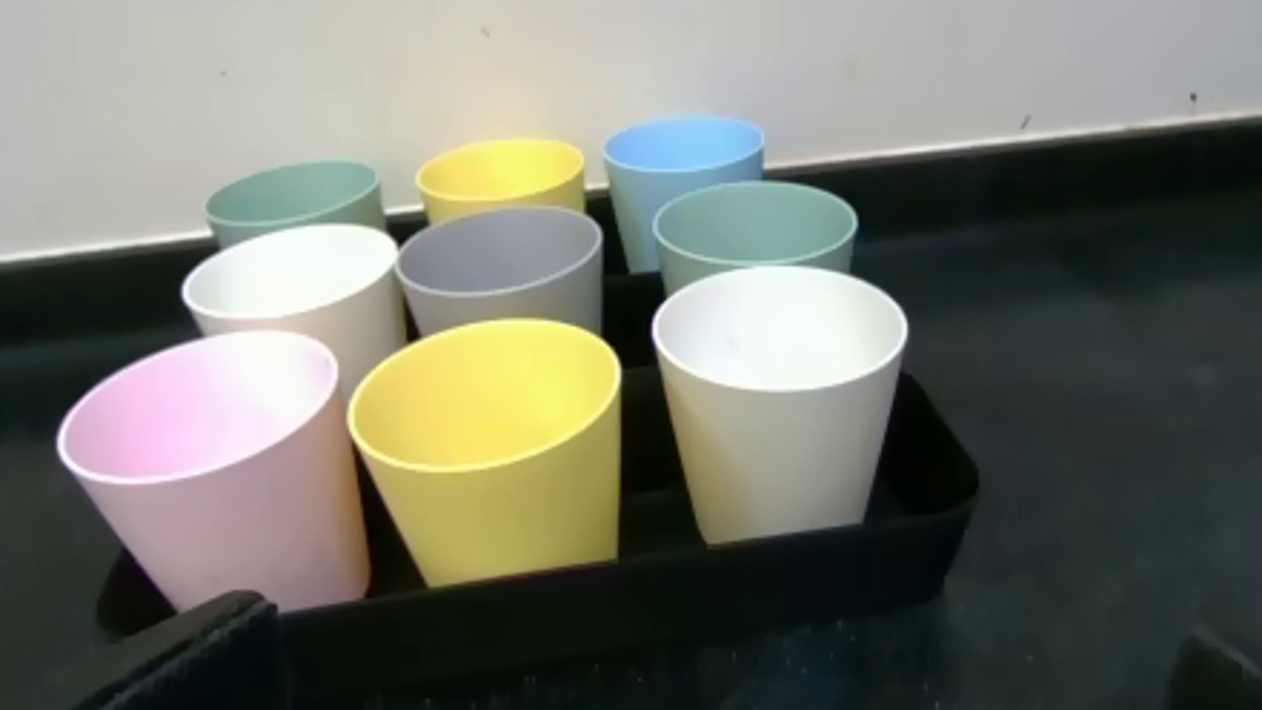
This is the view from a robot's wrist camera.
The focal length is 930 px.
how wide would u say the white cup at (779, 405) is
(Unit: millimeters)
64 mm
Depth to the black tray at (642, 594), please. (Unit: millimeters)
266 mm
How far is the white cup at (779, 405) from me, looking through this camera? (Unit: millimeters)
250 mm
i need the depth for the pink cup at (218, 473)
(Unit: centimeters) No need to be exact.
23 cm
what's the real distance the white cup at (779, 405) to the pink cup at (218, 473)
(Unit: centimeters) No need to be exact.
14 cm
